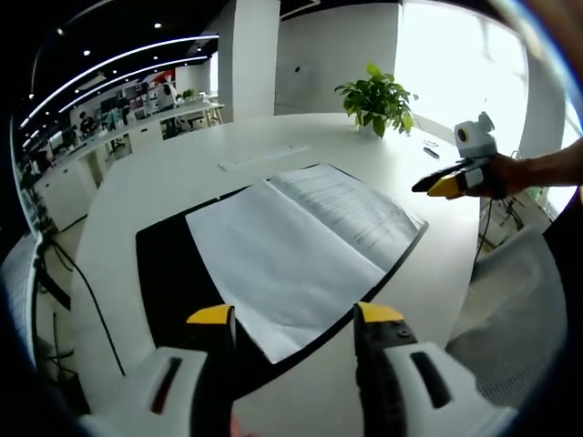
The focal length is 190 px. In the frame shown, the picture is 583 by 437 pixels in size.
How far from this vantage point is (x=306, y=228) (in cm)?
29.7

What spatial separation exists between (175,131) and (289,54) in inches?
113.00

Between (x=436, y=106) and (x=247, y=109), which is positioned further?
(x=247, y=109)

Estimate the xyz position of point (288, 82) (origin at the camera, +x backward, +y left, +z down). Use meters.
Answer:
(-2.846, 0.102, -2.474)

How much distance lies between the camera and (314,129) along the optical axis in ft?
2.73

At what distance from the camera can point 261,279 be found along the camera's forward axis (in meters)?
0.23

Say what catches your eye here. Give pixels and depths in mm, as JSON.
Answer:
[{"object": "blank page", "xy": [273, 264], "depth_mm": 248}]

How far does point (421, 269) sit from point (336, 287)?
149 mm

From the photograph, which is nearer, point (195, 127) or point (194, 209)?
point (194, 209)

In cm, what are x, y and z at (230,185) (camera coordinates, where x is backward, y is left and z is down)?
(-40.7, 14.2, -7.5)

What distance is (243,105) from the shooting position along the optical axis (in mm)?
2409

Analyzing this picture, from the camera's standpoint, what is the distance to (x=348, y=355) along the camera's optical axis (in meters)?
0.16

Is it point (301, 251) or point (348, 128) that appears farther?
point (348, 128)

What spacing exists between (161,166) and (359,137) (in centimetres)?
80.6

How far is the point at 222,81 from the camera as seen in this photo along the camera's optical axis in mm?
2216

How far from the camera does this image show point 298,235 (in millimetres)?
286

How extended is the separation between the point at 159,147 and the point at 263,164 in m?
0.59

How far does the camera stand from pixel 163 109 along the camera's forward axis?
2.95 meters
